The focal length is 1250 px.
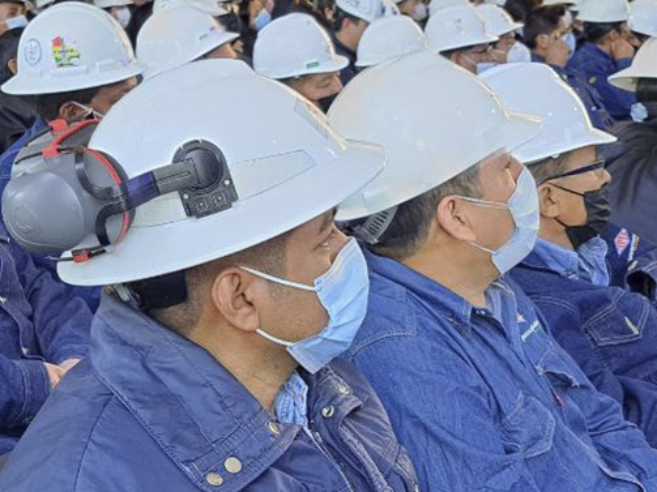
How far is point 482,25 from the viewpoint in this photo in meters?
7.80

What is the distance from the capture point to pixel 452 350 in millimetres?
2108

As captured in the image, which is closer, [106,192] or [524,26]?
[106,192]

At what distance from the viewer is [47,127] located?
3872 millimetres

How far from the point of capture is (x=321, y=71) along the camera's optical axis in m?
5.81

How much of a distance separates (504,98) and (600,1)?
6876 millimetres

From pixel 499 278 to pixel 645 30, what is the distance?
7.91 m

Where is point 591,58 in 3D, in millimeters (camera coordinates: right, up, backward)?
(1787, 1283, -8852)

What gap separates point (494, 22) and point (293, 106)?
22.0 feet

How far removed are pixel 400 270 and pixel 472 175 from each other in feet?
0.80

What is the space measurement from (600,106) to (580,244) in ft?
16.8

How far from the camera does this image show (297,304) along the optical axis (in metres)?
1.70

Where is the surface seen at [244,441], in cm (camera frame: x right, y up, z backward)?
(-10, -25, -156)

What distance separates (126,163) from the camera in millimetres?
1595

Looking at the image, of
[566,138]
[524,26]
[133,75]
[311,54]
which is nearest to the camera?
[566,138]

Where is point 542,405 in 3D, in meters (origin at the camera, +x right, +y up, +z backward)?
(0.37, -0.28, -2.20)

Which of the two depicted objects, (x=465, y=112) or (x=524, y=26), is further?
(x=524, y=26)

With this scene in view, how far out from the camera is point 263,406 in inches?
66.5

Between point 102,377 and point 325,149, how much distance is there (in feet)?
1.41

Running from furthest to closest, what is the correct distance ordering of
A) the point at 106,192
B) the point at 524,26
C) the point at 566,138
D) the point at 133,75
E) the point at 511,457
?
the point at 524,26, the point at 133,75, the point at 566,138, the point at 511,457, the point at 106,192

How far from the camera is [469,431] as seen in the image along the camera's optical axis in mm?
2005

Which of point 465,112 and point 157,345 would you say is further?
point 465,112

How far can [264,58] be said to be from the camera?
5.94 m
